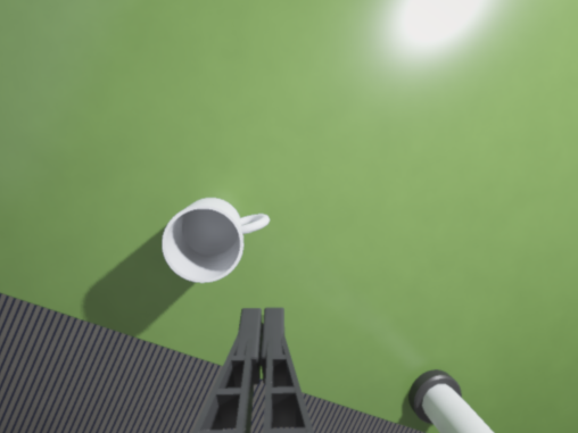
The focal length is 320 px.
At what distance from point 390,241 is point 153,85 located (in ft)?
1.362

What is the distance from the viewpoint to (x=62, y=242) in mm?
426

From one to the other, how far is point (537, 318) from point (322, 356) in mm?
404

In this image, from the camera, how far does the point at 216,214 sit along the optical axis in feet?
1.480

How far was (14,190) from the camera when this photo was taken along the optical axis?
0.408 meters

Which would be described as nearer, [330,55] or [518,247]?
[330,55]

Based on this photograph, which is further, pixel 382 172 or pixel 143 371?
pixel 143 371

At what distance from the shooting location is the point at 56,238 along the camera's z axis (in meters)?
0.424

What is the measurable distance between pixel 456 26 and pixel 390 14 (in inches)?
4.25

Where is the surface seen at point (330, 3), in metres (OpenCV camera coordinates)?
(0.058, -0.299, 0.444)

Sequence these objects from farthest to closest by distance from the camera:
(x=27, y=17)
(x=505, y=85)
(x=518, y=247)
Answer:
(x=518, y=247) > (x=505, y=85) > (x=27, y=17)

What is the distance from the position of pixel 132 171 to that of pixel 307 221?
25.6cm

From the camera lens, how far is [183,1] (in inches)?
16.24

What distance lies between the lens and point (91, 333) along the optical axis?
1.195 meters

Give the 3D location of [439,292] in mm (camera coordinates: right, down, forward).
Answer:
(254, 129, 534)

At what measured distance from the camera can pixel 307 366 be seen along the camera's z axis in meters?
0.511

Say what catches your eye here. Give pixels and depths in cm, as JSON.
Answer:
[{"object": "mug", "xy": [207, 239], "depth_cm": 45.4}]

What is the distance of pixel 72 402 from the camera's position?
1.216 meters
